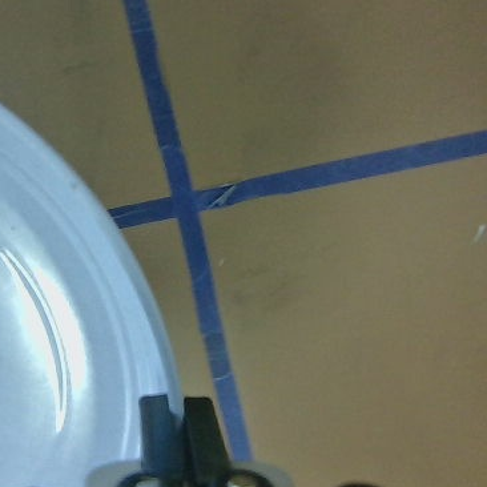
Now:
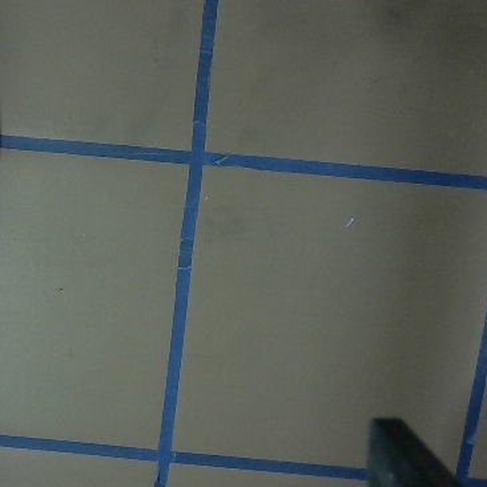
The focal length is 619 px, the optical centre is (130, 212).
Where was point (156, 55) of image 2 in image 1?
[64, 63]
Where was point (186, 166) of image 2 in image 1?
[174, 222]
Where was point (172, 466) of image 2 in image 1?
out of view
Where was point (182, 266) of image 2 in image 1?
[220, 376]
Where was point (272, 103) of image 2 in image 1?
[279, 76]
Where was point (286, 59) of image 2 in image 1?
out of view
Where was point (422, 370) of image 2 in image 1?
out of view
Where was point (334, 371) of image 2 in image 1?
out of view
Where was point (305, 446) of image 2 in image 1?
out of view
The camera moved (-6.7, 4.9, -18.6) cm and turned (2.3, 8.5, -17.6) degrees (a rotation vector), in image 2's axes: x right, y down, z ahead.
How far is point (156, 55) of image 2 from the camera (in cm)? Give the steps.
Same point in image 1: (64, 63)
Lens distortion: small
With the camera's turn undone = (64, 63) rotated by (-2.3, -8.5, 17.6) degrees = (17, 59)
Shift in x = 17 - 156 = -139 px
Pixels from centre = 17 - 130 = -113 px
Depth = (focal length * move right - pixels from centre * move ahead) / shift = (619 * (-6.7) - (-113) * (-18.6)) / (-139) = (-4147.3 - 2101.8) / (-139) = -6249.1 / (-139) = 45.0 cm
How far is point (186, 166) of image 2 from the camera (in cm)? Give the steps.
Same point in image 1: (174, 222)
Lens distortion: small
With the camera's turn undone = (174, 222) rotated by (-2.3, -8.5, 17.6) degrees = (75, 245)
Shift in x = 75 - 186 = -111 px
Pixels from centre = 75 - 130 = -55 px
Depth = (focal length * move right - pixels from centre * move ahead) / shift = (619 * (-6.7) - (-55) * (-18.6)) / (-111) = (-4147.3 - 1023) / (-111) = -5170.3 / (-111) = 46.6 cm
